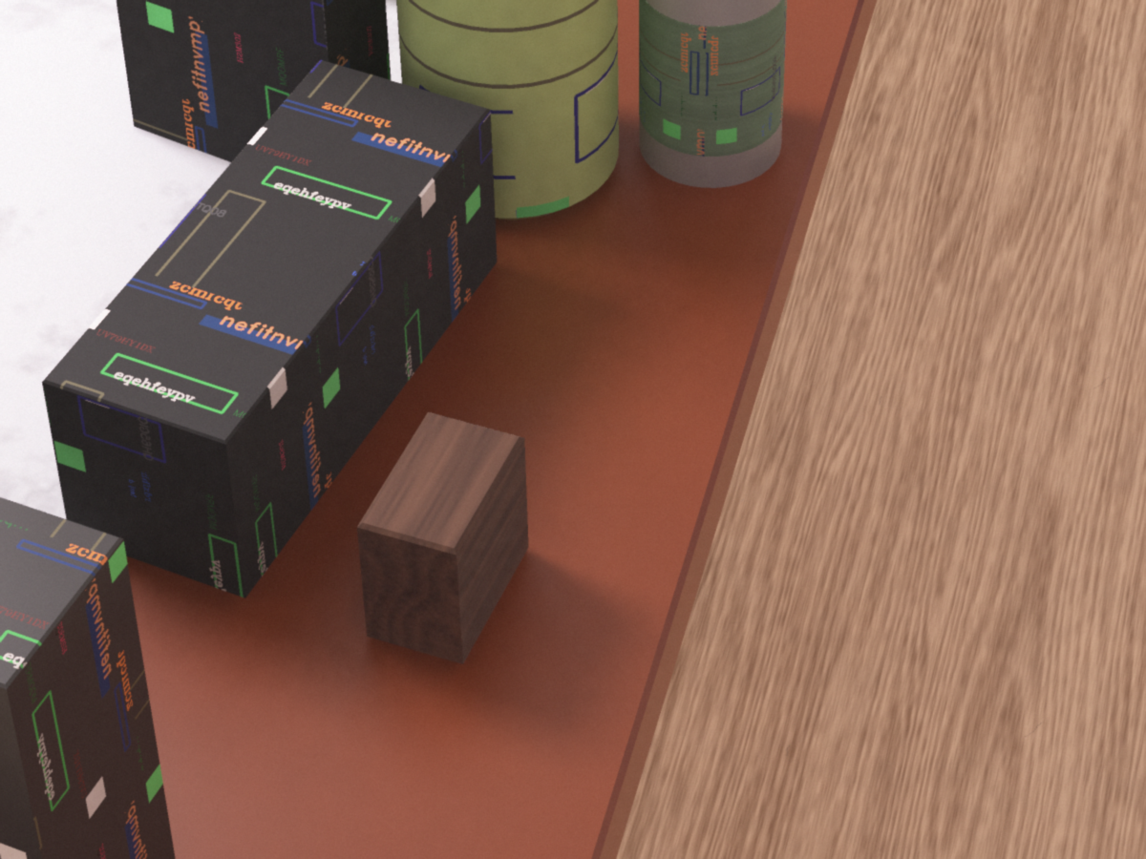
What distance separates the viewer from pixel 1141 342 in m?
2.324

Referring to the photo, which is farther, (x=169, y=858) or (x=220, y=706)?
(x=220, y=706)

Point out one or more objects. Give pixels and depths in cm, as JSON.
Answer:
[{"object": "box", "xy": [275, 325], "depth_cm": 104.3}]

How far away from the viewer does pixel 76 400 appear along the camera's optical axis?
1025 millimetres

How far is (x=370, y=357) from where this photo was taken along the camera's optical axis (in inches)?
42.91

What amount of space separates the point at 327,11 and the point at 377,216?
0.315ft

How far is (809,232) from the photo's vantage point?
95.10 inches

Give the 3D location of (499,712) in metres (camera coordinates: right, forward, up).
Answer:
(-0.023, 1.019, -0.089)

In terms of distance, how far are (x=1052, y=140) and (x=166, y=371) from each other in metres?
1.555

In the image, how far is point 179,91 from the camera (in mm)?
1204

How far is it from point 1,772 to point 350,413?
0.260 meters

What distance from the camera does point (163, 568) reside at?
1.064m

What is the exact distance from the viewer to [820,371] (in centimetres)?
230.7

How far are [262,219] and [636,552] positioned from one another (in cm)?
16.7

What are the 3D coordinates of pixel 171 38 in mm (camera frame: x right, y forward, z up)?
(-147, 1187, 143)

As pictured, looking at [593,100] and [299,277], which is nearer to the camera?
[299,277]

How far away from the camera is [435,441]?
103.1 centimetres

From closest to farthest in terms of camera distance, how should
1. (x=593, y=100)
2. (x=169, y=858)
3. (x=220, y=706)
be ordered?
(x=169, y=858)
(x=220, y=706)
(x=593, y=100)
